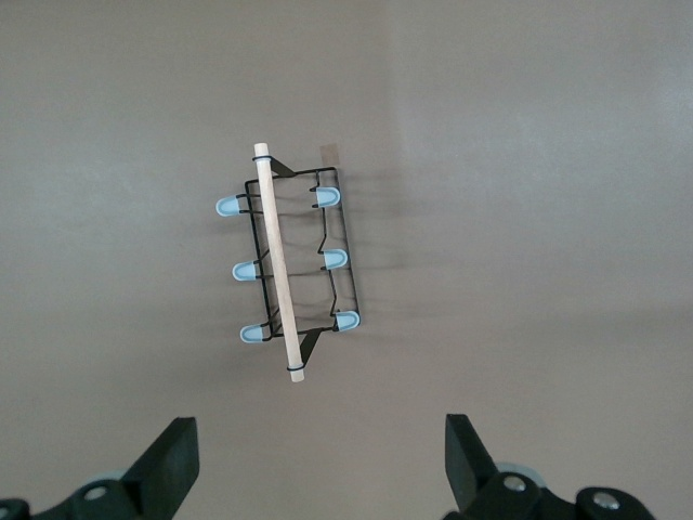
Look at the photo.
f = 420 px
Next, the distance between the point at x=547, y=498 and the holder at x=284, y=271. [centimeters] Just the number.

34.4

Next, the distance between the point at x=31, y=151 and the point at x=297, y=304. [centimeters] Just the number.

44.7

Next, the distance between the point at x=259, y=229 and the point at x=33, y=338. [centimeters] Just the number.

39.1

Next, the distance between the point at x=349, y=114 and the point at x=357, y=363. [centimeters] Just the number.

35.7

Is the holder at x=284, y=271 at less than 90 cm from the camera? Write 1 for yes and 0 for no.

1

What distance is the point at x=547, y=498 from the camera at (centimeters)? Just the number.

10.3

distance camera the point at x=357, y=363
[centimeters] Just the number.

61.9

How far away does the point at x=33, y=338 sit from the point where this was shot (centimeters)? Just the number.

63.5

